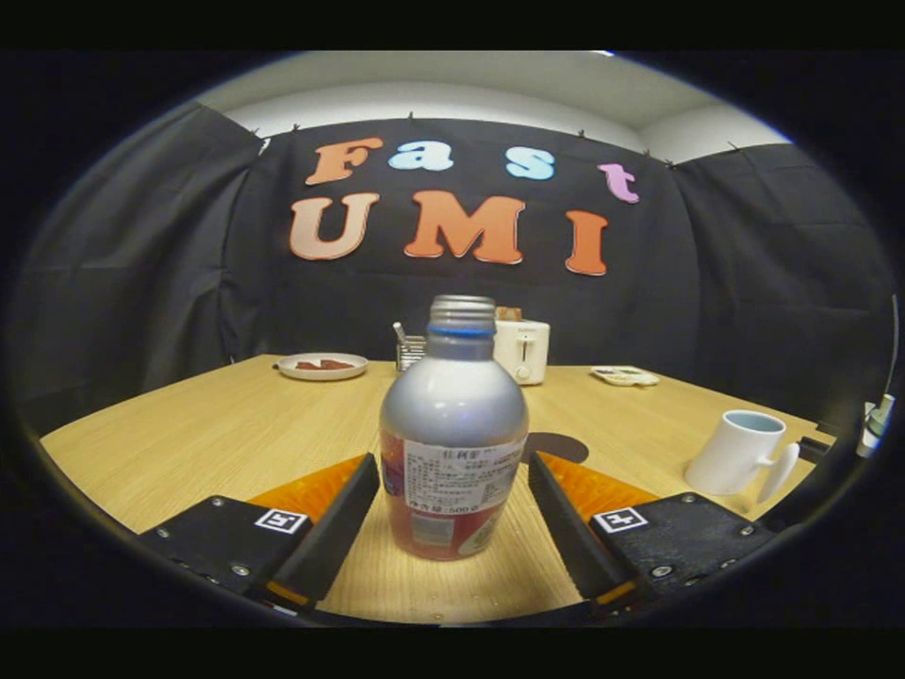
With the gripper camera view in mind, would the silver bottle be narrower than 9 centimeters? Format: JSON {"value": true}
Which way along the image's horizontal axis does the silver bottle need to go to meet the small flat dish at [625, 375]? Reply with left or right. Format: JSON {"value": "right"}
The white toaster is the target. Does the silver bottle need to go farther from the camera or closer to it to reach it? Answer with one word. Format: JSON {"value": "farther"}
